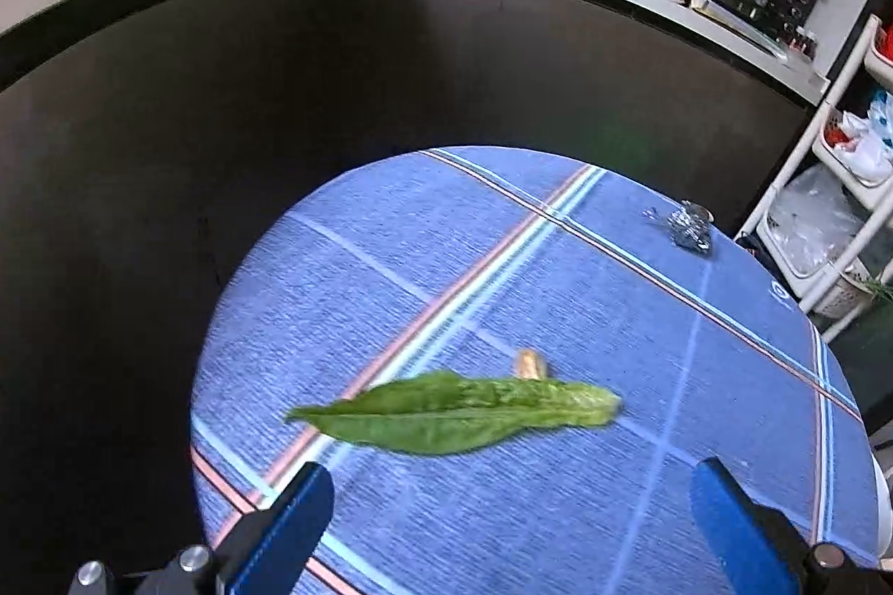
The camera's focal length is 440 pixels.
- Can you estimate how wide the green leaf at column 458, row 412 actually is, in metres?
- The real width of the green leaf at column 458, row 412 is roughly 0.046 m.
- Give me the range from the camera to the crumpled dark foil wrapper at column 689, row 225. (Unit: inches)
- The crumpled dark foil wrapper at column 689, row 225 sits 16.2 in from the camera.
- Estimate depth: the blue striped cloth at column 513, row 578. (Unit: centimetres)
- Seen from the camera, the blue striped cloth at column 513, row 578 lies at a depth of 19.0 cm.
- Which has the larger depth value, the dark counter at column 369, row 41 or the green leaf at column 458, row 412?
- Out of the dark counter at column 369, row 41 and the green leaf at column 458, row 412, the one further from the camera is the dark counter.
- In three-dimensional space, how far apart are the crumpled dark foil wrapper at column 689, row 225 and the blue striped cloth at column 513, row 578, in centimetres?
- The straight-line distance between the crumpled dark foil wrapper at column 689, row 225 and the blue striped cloth at column 513, row 578 is 36.6 cm.
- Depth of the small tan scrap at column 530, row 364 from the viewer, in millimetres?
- The small tan scrap at column 530, row 364 sits 263 mm from the camera.
